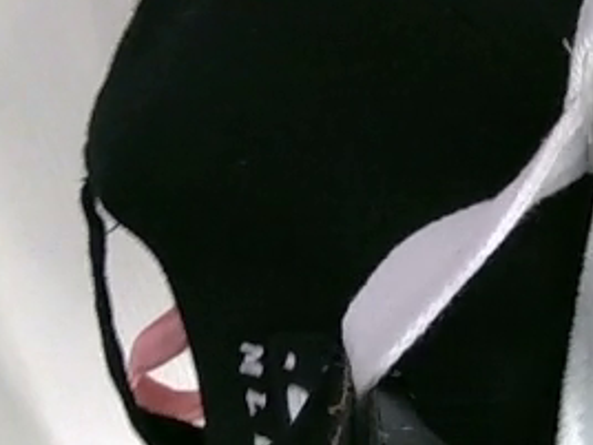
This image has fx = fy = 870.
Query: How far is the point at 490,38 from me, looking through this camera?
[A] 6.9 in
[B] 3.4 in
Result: A
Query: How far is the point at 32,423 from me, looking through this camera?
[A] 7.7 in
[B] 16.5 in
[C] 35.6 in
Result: B
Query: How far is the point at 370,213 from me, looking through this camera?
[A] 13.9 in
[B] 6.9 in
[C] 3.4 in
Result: B
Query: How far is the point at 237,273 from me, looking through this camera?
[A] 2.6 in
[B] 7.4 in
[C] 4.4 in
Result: B
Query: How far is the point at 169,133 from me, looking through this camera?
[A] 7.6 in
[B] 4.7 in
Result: A
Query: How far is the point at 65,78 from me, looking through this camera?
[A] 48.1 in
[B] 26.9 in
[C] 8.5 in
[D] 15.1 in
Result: D
